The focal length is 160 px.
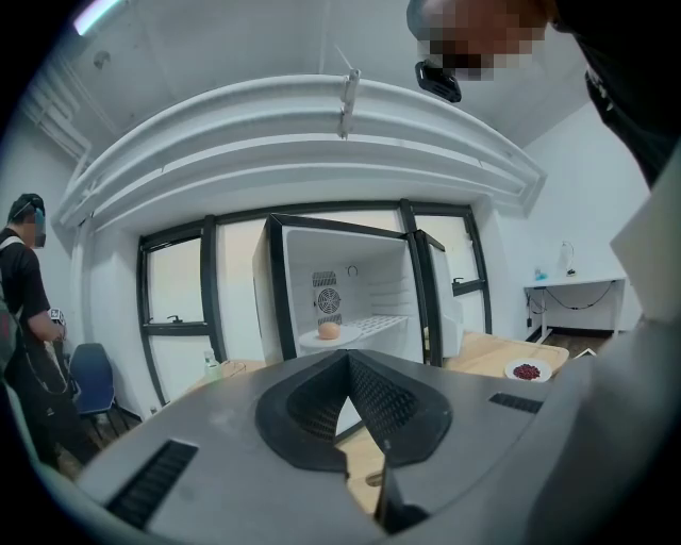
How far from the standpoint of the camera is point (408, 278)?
47.0 cm

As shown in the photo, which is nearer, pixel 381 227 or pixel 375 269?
pixel 375 269

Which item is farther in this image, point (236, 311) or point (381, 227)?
point (381, 227)

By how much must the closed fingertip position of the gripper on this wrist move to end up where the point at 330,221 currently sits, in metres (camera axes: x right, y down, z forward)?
(-0.031, -0.154, 0.201)

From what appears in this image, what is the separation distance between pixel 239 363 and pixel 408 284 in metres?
0.86

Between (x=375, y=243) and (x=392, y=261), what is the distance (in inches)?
5.00

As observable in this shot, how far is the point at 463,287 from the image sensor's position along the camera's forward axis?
1.35 metres

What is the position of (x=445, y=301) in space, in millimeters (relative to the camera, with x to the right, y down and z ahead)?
(419, 118, 582)

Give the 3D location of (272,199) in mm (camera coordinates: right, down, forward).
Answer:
(-501, -533, 1059)

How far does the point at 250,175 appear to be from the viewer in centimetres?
88.8

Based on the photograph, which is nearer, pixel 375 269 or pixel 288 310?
pixel 288 310

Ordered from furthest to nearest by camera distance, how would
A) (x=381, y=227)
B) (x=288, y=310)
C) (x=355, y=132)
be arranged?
(x=381, y=227), (x=355, y=132), (x=288, y=310)

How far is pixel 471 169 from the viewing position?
1.09 m

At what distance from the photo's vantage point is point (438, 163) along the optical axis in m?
1.07

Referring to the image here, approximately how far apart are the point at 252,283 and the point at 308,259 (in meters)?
0.87

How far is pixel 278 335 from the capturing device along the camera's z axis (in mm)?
227

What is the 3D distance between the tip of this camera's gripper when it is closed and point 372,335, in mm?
317

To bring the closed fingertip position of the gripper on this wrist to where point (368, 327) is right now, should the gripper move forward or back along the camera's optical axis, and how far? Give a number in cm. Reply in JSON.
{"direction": "forward", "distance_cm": 32.3}

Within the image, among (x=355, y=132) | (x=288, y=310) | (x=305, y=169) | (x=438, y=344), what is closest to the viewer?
(x=288, y=310)

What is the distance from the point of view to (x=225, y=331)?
1.03 metres

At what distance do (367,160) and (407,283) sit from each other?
1003mm

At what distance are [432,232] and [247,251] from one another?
160.5 centimetres

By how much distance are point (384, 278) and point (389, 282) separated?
26mm

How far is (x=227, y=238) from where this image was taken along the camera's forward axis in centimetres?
111.1

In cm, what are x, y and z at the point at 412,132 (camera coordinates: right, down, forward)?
(44.6, -88.9, 77.7)

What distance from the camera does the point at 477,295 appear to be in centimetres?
140.1

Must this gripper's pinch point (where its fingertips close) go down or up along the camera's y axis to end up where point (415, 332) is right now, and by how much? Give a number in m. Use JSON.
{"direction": "down", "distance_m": 0.132}
